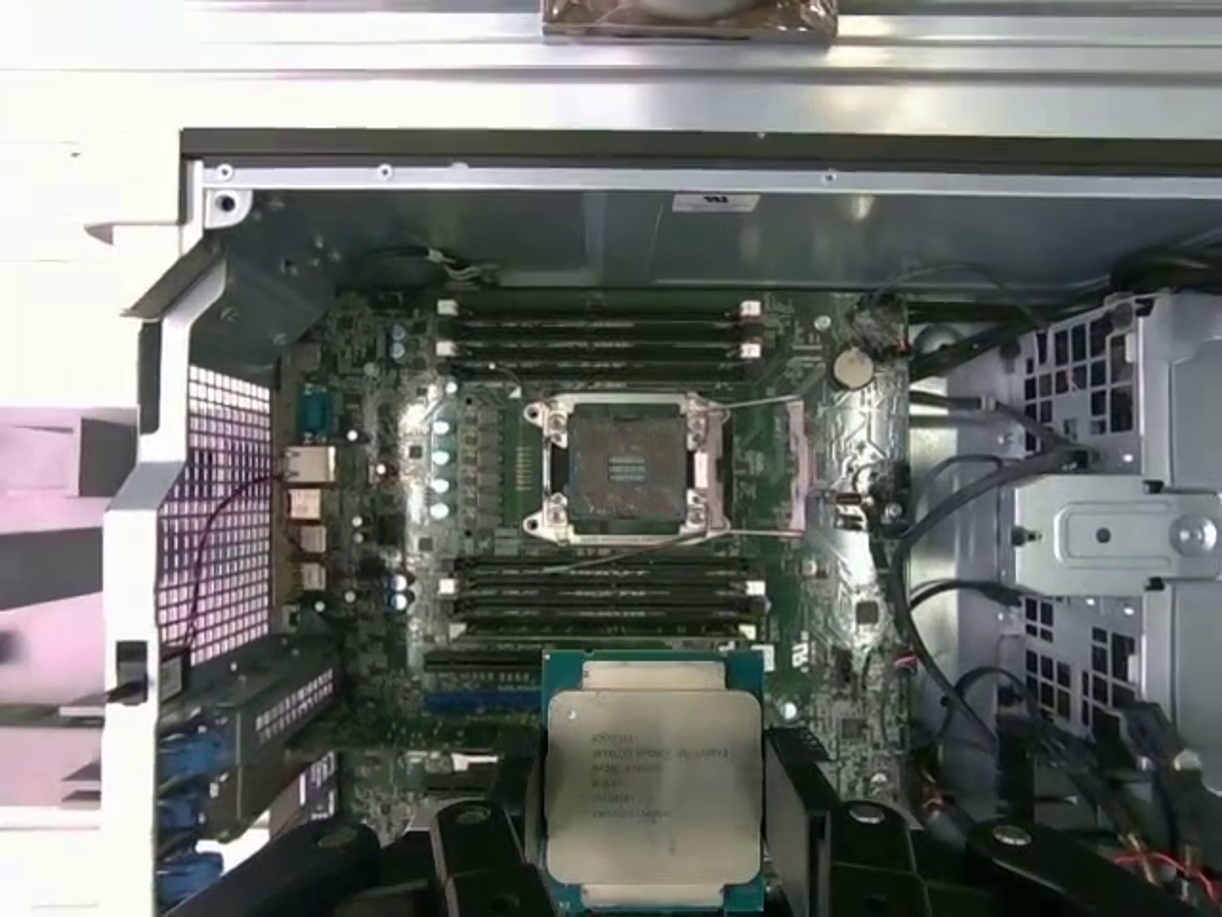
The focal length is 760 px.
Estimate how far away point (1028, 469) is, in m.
0.310
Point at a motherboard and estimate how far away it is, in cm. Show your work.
Position in the image: (527, 472)
Edges: (281, 565), (875, 559)
Apparent size = sqrt((875 - 281)^2 + (565 - 559)^2) = 594 px
Physical size: about 29.1 cm
Depth = focal length * physical size / apparent size = 760 * 29.1 / 594 = 37.2 cm
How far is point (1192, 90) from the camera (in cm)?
40.8
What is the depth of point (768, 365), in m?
0.382
